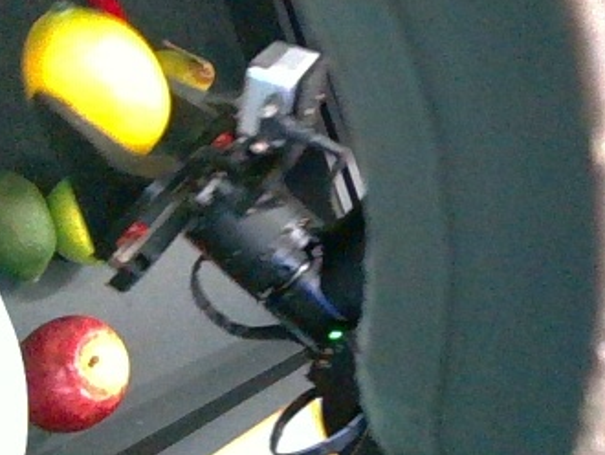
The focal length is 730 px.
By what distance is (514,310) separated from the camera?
59 millimetres

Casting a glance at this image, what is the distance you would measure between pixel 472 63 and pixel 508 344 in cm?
2.3

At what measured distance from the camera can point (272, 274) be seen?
368 millimetres

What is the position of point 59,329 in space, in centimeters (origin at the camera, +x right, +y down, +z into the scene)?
(-16.8, 7.1, 53.8)

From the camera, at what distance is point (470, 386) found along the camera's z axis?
0.204 ft

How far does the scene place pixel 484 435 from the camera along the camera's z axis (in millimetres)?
62

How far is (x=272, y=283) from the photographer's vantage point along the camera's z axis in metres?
0.370

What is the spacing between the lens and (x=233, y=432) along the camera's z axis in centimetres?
64.4

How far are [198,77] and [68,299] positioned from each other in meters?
0.253

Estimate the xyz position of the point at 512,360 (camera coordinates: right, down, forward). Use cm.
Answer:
(1.8, 1.1, 6.0)

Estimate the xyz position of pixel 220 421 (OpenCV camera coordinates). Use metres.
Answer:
(-0.068, 0.164, 0.641)

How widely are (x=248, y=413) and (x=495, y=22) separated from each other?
2.122 ft

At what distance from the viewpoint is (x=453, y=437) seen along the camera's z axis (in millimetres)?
64

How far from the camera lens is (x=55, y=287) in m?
0.612

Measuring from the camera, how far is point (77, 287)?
24.76 inches
